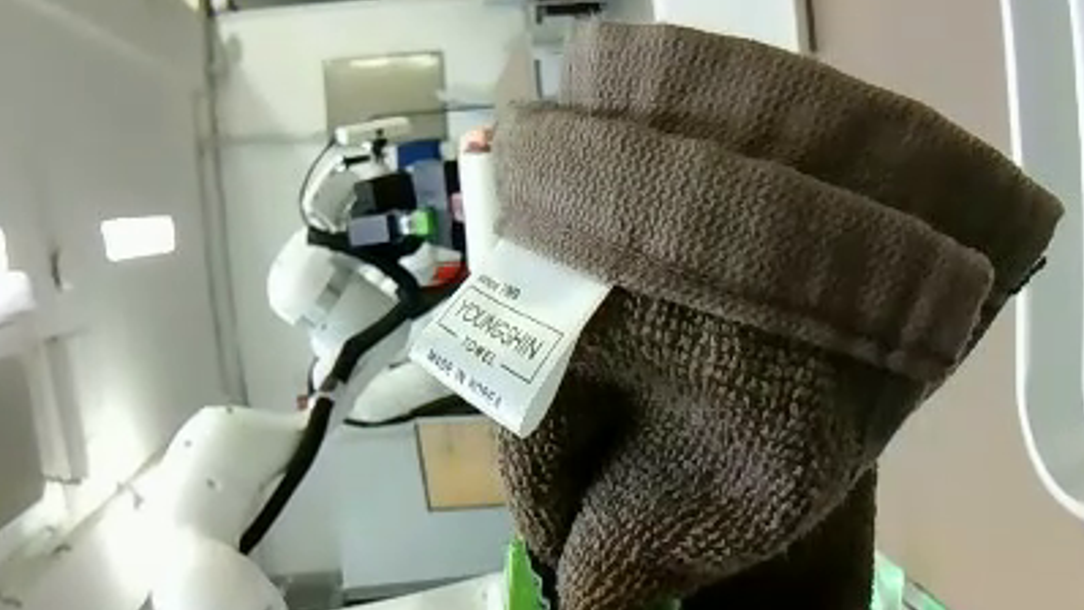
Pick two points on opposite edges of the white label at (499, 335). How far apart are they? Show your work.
Real size ≈ 2.0 cm
Edge pixels: (467, 398), (541, 256)
Size in pixels = √((541 - 467)² + (398 - 256)²) = 160 px
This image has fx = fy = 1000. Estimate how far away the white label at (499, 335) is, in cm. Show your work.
Distance from the camera = focal length · real size / size in pixels = 1000 · 2.0 / 160 = 12.5 cm
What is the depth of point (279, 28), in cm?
569.1
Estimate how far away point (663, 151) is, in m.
0.111
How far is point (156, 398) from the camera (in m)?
4.389
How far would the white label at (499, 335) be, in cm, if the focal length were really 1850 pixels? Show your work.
Distance from the camera = focal length · real size / size in pixels = 1850 · 2.0 / 160 = 23.1 cm
